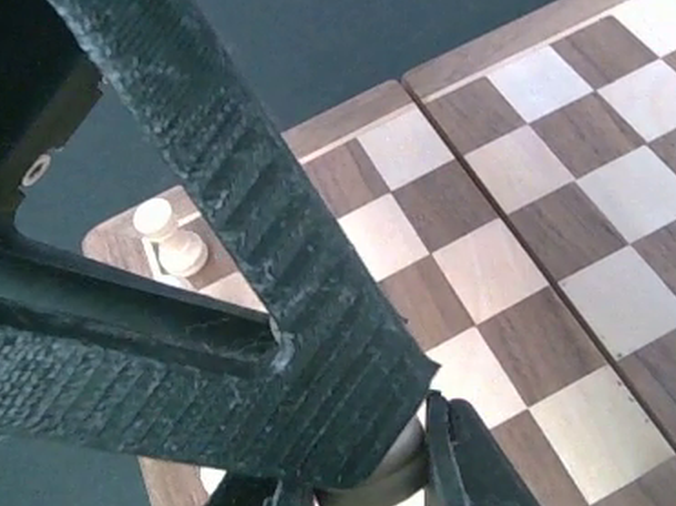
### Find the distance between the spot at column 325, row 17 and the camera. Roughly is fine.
Around 36 centimeters.

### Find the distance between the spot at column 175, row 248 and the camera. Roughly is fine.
Around 25 centimeters.

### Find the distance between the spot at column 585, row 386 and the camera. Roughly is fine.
Around 21 centimeters.

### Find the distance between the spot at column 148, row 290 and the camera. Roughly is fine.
Around 10 centimeters.

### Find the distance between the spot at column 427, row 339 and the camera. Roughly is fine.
Around 23 centimeters.

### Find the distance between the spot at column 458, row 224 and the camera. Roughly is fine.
Around 25 centimeters.

